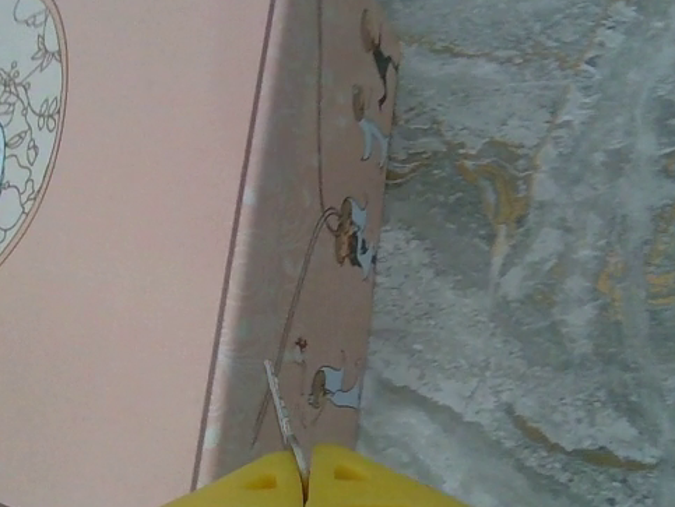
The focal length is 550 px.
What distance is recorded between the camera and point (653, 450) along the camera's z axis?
15.1cm

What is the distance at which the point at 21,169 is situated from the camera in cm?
15.0

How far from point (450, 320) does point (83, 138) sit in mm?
123

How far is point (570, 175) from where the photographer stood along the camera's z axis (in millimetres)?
176

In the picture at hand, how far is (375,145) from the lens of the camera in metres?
0.18

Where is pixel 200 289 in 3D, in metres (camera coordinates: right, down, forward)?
(-0.030, 0.008, 0.117)

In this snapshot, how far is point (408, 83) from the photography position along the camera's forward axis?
20.6cm

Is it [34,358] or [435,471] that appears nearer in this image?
[34,358]

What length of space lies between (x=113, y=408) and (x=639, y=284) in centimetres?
14.6

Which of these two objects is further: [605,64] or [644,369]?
[605,64]

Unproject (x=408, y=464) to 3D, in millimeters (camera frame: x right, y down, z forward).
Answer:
(23, 68, 175)

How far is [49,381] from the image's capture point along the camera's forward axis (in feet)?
0.42

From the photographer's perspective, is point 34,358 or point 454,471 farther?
point 454,471

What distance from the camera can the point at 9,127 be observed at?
15.7 centimetres

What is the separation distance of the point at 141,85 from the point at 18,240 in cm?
5.5

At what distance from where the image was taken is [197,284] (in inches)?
4.63

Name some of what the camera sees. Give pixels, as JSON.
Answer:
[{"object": "key", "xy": [285, 423]}]

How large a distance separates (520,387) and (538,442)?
0.02 meters
